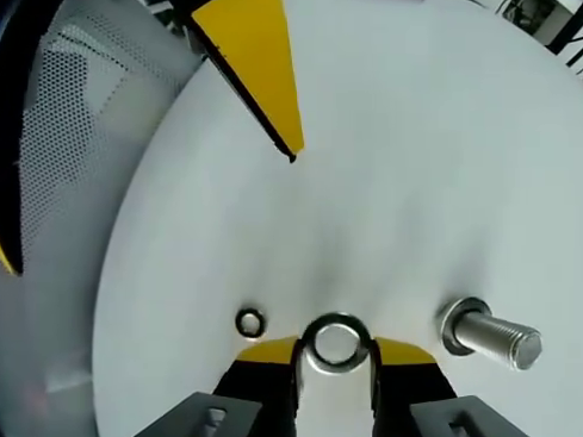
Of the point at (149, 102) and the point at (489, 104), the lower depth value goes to the point at (489, 104).
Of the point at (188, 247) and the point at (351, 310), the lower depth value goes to the point at (351, 310).
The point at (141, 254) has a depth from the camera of 15.5cm.
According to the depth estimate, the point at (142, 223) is 15.9cm from the camera.
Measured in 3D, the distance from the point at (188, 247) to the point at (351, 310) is 10.4cm.
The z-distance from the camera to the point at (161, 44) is 15.0cm.
